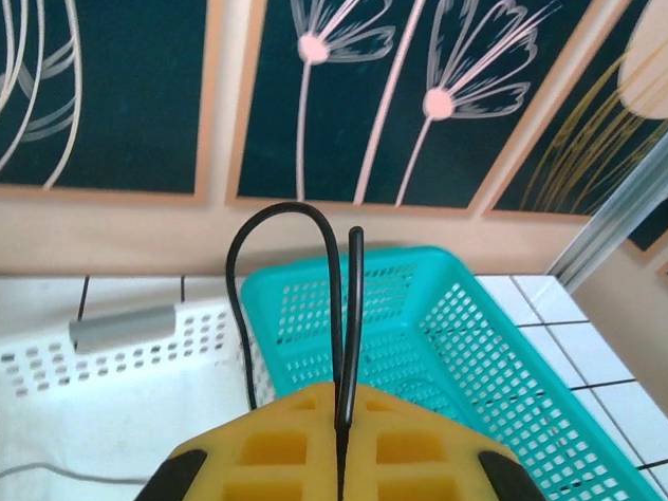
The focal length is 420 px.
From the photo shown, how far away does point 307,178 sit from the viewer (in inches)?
17.90

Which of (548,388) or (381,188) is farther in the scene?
(381,188)

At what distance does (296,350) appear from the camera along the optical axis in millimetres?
453

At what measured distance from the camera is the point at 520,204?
1.931 ft

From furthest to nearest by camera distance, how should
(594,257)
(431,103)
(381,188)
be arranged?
(594,257) > (381,188) > (431,103)

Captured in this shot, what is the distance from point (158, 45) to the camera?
32.5 cm

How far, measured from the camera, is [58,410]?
0.34 m

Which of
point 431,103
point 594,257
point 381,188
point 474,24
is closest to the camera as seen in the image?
point 474,24

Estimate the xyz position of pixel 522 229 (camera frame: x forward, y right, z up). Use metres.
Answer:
(0.633, 0.286, 0.031)

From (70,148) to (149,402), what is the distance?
0.772ft

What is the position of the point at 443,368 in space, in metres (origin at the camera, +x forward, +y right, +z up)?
(0.486, 0.128, -0.137)

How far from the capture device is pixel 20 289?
424 mm

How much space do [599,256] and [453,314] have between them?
0.36 meters

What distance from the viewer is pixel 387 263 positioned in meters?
0.46

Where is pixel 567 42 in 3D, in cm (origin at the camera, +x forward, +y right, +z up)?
(42.4, 23.7, 21.1)

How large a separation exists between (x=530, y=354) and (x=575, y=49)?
31.7 cm

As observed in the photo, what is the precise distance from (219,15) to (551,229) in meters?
0.56

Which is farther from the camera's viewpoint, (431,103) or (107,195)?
(431,103)

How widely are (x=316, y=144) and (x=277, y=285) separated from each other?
0.492 feet

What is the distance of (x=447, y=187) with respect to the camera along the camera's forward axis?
1.719 ft

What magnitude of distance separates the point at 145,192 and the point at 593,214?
0.64 meters

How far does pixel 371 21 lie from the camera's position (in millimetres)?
357

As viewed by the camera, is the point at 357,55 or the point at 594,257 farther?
the point at 594,257
